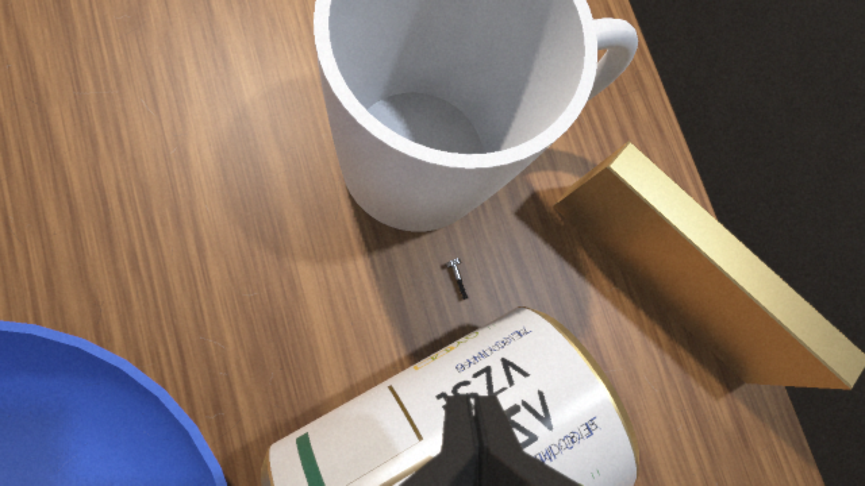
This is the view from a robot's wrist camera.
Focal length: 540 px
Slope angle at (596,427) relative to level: 5 degrees
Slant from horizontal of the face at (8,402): 36 degrees
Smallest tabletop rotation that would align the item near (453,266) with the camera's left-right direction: 71 degrees
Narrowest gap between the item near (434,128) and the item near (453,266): 1.6cm
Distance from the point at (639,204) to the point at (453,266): 8.2cm
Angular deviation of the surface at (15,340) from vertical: 26 degrees
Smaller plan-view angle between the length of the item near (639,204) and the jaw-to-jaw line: 42 degrees
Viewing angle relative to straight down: 15 degrees
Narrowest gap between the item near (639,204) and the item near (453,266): 5.4cm
